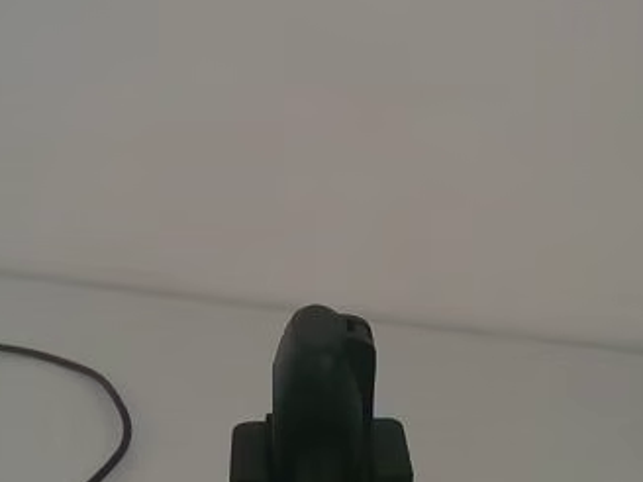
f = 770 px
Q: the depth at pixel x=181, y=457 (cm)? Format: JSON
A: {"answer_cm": 36.6}
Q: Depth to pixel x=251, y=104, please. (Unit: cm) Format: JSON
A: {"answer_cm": 47.9}
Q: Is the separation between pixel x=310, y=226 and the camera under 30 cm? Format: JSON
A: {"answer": false}
